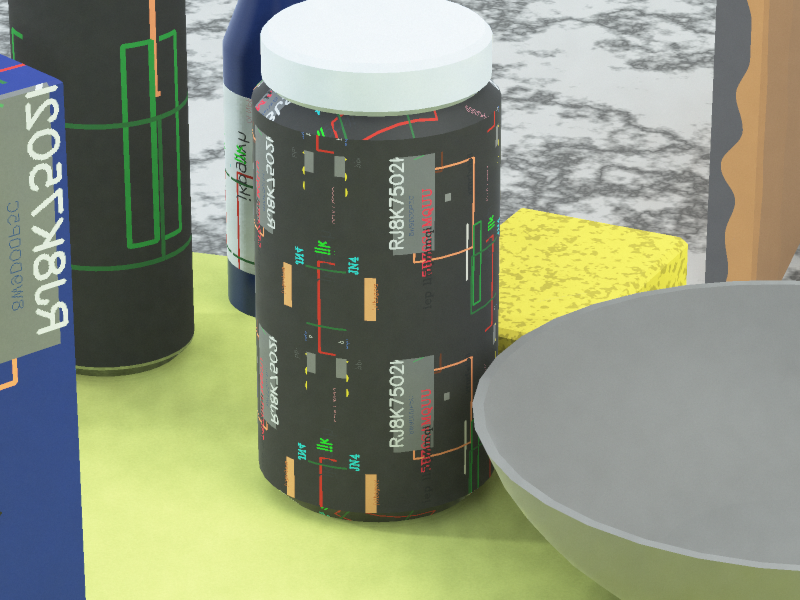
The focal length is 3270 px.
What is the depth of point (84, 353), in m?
1.003
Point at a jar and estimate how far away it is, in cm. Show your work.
Position in the image: (375, 253)
Edge pixels: (255, 261), (498, 261)
Size in pixels = 498 − 255 = 243 px
Physical size ≈ 6.7 cm
Depth = focal length × physical size / size in pixels = 3270 × 6.7 / 243 = 90.2 cm
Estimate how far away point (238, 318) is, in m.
1.050
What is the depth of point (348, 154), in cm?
87.1
